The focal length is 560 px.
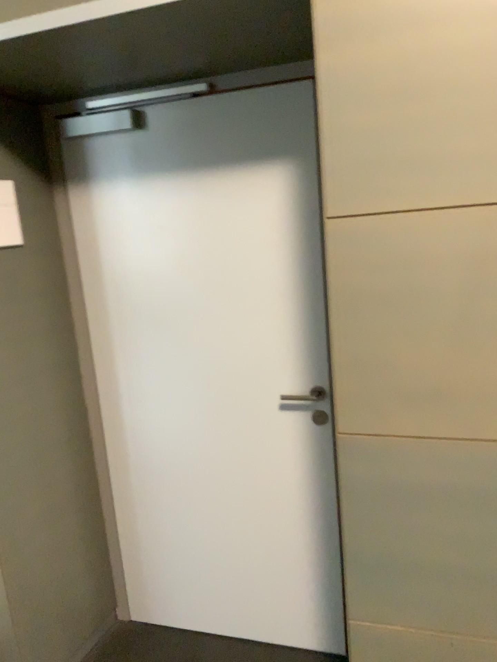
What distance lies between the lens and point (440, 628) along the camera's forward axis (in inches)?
53.0

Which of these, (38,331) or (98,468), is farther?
(98,468)

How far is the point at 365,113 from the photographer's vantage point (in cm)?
115

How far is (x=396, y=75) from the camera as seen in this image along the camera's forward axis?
3.67 ft

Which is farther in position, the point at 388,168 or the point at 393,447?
the point at 393,447

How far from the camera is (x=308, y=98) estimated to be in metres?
1.64

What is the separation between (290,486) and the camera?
1.96 m

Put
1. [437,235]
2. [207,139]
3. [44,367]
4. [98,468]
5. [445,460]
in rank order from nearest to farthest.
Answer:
[437,235] < [445,460] < [207,139] < [44,367] < [98,468]

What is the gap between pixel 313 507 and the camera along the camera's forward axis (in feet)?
6.36

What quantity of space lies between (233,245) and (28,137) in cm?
76

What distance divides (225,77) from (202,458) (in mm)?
1295

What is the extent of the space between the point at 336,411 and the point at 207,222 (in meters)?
0.82

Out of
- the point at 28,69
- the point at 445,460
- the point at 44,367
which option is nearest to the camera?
the point at 445,460

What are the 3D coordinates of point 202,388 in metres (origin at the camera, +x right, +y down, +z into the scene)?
(-0.16, 0.23, 1.99)

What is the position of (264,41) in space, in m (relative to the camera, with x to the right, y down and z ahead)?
(0.04, -0.74, 1.46)

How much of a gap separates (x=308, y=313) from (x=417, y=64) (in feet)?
2.84

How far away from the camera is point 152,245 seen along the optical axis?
1.92 meters

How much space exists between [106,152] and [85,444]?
1.07 m

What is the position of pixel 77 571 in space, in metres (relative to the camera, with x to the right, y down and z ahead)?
(-0.63, 0.92, 2.07)

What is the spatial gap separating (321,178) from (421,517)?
2.67 feet

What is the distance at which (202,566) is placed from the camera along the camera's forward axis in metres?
2.15

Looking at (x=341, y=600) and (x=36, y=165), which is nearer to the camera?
(x=36, y=165)

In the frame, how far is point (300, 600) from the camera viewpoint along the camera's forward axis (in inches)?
80.4
